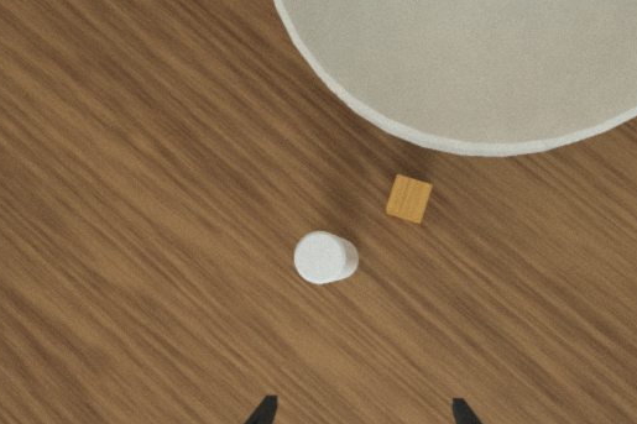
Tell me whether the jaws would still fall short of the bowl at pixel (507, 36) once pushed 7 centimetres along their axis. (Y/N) Y
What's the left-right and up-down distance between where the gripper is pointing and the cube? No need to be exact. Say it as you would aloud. Two centimetres to the right, six centimetres up
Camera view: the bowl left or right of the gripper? Right
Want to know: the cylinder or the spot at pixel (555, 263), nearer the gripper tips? The cylinder
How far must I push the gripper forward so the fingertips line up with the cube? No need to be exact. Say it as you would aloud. Eight centimetres
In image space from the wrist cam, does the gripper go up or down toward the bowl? Up
